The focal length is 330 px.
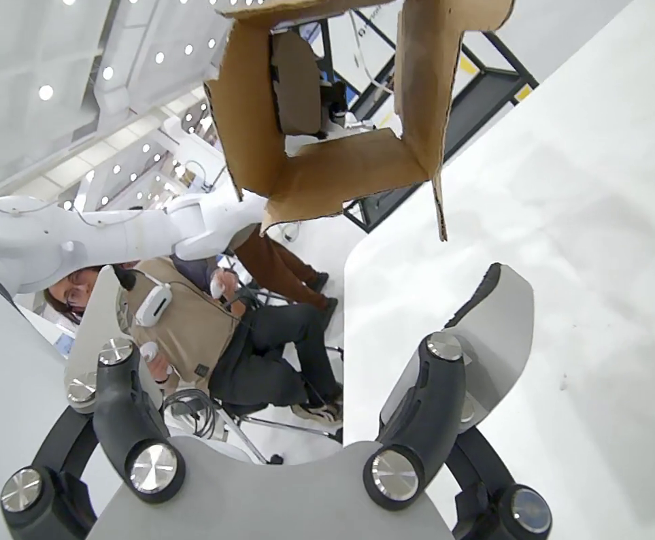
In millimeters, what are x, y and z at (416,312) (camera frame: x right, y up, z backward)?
(107, -57, -434)

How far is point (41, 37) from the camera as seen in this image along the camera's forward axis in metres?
2.847

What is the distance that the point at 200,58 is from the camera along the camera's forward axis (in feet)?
17.623

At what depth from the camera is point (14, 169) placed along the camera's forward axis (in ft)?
11.515

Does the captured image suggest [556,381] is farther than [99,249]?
No

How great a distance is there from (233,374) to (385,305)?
750mm

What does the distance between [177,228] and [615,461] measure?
1.900 ft

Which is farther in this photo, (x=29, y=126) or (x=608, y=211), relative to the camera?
(x=29, y=126)

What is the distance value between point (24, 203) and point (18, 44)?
13.572 feet

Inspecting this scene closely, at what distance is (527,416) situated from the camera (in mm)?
268

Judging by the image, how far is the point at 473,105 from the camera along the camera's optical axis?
1240mm

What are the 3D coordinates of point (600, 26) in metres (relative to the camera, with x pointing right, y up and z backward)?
(1.130, 0.989, -1.313)

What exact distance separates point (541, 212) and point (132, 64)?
5.934m

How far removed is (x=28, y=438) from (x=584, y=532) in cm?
45.4

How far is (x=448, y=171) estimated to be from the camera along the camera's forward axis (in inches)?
21.44

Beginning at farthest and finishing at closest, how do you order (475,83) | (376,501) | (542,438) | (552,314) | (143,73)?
(143,73) → (475,83) → (552,314) → (542,438) → (376,501)

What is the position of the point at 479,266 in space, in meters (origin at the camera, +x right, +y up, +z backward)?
(0.167, 0.002, -0.388)

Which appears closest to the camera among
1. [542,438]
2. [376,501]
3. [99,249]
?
[376,501]

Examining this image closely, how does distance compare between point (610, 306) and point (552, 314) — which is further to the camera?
point (552, 314)

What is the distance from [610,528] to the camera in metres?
0.195

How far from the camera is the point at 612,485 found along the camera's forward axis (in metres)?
0.206

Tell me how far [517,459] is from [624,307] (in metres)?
0.136

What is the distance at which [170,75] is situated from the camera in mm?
5149
